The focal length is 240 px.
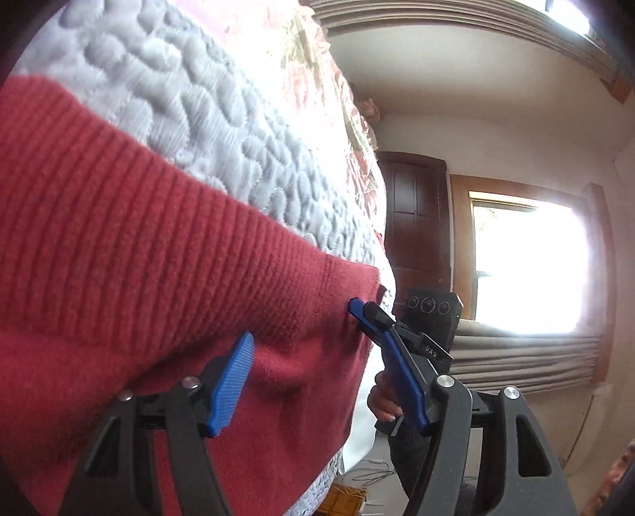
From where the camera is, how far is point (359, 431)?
0.716 m

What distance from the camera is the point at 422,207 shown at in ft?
4.697

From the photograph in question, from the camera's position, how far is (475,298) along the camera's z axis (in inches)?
52.77

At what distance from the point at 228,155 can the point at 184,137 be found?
1.12 inches

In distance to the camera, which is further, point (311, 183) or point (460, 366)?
point (460, 366)

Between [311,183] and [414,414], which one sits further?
[311,183]

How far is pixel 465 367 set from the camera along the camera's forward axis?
1.194 metres

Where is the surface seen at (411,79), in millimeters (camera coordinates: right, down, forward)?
(655, -1334, 1220)

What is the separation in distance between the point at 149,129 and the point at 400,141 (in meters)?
1.933

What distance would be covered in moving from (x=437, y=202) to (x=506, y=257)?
0.663m

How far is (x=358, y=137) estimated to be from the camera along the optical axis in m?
1.041

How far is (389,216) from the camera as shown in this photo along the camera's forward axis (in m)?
1.432

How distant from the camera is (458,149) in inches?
57.52

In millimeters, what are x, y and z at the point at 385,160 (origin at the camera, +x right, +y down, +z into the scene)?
(463, -742, 1492)

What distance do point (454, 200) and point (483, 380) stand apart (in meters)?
1.207

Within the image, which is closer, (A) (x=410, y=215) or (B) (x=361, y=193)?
(B) (x=361, y=193)

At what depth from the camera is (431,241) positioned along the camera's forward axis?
139.6cm

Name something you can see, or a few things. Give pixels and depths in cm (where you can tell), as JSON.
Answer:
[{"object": "quilted bed", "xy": [222, 119], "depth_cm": 10.1}, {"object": "red knit garment", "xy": [139, 246]}]
